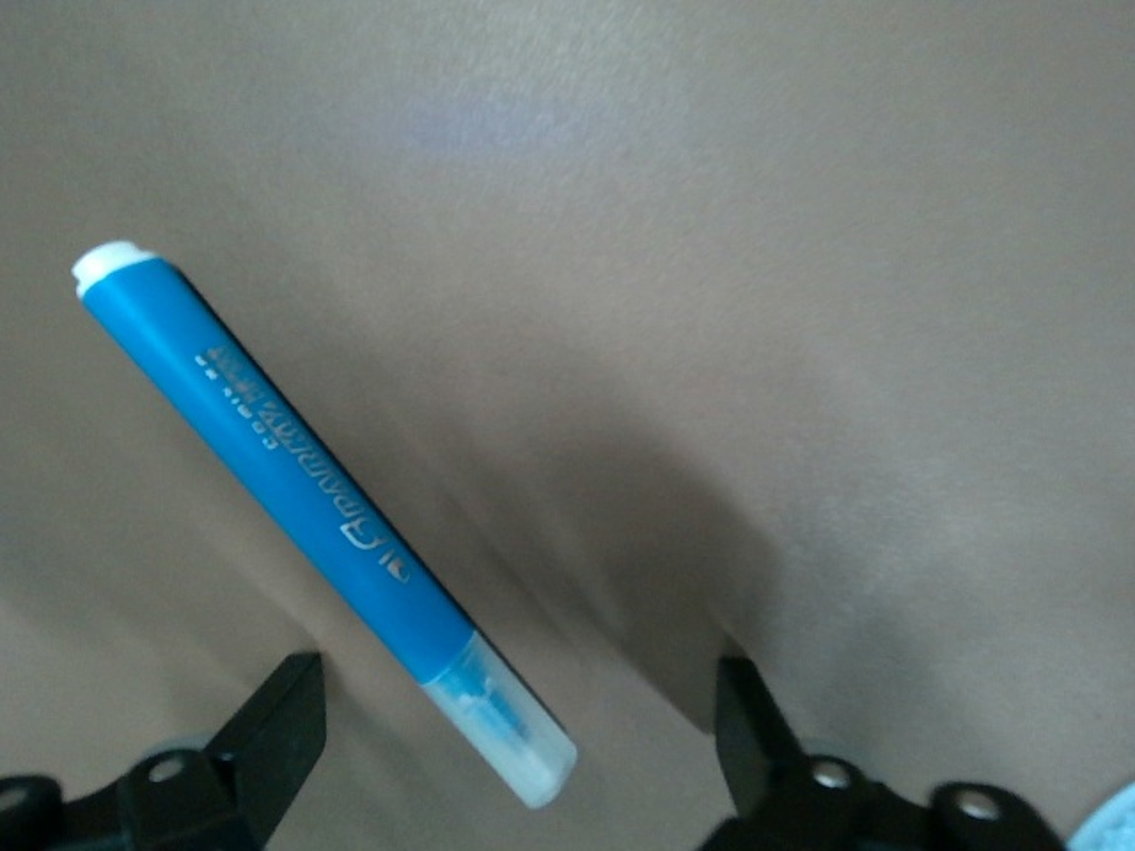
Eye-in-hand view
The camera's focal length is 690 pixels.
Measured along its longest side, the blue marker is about 13.3 centimetres.
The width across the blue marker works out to 1.5 centimetres.
